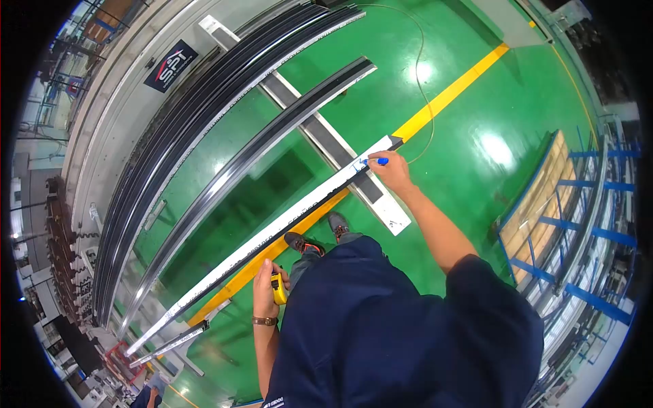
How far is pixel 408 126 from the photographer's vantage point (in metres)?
1.443

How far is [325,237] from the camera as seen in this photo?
1.527m

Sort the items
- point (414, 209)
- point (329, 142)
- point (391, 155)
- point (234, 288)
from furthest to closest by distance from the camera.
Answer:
point (234, 288)
point (329, 142)
point (391, 155)
point (414, 209)

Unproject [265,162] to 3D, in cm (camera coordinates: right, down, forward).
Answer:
(-47.8, -31.7, 144.6)

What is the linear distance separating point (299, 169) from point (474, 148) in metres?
1.519

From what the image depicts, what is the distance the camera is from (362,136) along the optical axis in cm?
143.1

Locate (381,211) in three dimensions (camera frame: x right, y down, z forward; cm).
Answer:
(17.9, 1.9, 74.3)

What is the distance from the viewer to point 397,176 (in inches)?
19.37

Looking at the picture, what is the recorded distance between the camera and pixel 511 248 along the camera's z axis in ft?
4.337

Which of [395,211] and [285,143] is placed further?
[285,143]

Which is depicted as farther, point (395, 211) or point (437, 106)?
point (437, 106)

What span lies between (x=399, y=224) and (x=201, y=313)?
2.211 meters

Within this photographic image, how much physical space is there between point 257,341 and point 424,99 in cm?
184.3

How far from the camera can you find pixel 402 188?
48.3 cm

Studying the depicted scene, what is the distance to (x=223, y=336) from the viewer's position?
1.756 meters

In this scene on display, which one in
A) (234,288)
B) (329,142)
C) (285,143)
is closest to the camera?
(329,142)

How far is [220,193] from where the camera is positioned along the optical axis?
2.326 ft

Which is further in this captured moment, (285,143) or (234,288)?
(234,288)

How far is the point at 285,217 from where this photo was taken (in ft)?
2.171

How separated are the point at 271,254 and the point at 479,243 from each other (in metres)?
1.760

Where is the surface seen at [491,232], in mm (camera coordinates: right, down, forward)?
(1437, 237, 1482)

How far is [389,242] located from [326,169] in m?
0.705

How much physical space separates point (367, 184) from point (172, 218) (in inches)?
76.47
